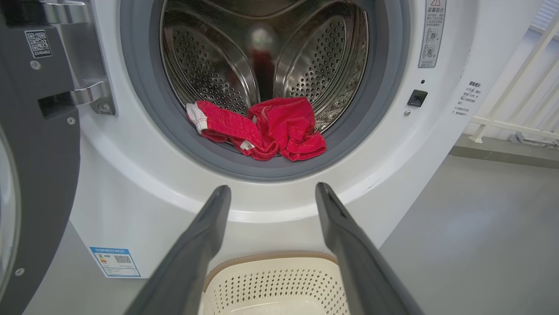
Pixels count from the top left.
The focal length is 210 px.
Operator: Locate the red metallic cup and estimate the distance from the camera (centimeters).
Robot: I can't answer that: there isn't a red metallic cup in the photo.
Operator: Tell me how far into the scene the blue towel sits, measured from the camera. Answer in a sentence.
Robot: This image doesn't seem to have a blue towel in it.
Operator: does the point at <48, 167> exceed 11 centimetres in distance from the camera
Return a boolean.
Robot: True
